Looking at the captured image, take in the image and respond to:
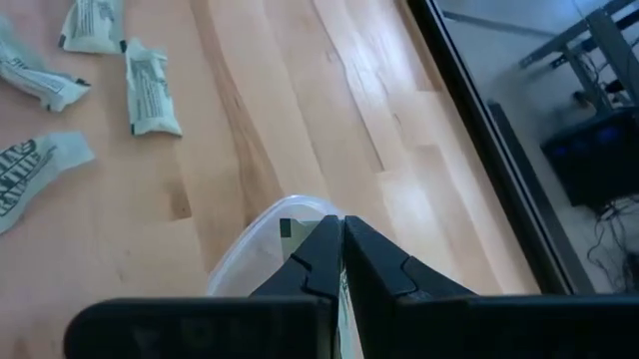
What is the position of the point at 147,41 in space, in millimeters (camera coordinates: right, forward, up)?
(-102, 194, 82)

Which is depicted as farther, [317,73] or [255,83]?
[317,73]

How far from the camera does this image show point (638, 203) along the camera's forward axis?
2.428 meters

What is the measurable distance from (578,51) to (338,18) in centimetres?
303.2

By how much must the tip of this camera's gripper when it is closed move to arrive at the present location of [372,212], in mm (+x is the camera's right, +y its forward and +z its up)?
(29, 120, -7)

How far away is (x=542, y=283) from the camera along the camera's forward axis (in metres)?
0.289

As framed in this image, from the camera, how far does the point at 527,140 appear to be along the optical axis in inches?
84.71

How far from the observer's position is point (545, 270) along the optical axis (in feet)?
0.951

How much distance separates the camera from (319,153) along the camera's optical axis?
226mm

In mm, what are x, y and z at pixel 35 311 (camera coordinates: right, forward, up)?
(-113, 130, -54)

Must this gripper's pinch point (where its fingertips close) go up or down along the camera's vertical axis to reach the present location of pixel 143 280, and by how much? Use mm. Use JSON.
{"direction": "down", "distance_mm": 30}

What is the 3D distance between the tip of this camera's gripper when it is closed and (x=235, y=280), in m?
0.089

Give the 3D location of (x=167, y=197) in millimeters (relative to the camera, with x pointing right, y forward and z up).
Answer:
(-78, 169, -11)

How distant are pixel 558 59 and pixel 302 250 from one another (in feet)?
11.582

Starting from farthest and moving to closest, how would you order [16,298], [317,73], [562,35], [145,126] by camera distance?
[562,35] > [317,73] > [145,126] > [16,298]

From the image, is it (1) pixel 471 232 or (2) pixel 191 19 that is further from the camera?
(1) pixel 471 232

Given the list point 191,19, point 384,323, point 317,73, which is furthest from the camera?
point 317,73

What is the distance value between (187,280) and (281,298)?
0.468 feet

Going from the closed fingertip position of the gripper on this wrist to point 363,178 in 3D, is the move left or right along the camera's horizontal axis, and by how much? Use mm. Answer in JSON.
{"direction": "right", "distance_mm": 23}

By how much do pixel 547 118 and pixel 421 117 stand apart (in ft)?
8.801

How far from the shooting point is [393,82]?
295mm

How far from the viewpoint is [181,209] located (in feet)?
0.558

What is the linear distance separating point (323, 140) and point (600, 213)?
111.24 inches

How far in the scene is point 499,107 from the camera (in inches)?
83.56

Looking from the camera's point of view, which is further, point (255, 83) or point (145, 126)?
point (255, 83)

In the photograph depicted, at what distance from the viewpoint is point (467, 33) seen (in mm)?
2304

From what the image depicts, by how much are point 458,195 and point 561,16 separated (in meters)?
4.274
